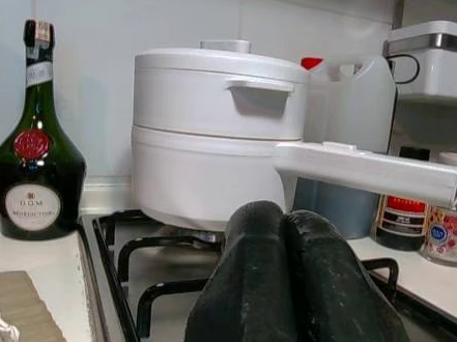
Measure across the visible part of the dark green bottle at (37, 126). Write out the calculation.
Actual size ≈ 23.1 cm
Edges: (37, 20), (37, 239)
Size in pixels = 239 − 20 = 219 px
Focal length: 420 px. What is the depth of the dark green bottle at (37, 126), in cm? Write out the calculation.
Depth = focal length × actual size / size in pixels = 420 × 23.1 / 219 = 44.3 cm
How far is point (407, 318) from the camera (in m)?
0.35
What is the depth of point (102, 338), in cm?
28.0
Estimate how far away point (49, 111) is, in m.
0.46
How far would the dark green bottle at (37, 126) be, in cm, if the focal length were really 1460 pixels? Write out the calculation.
Depth = focal length × actual size / size in pixels = 1460 × 23.1 / 219 = 154.0 cm
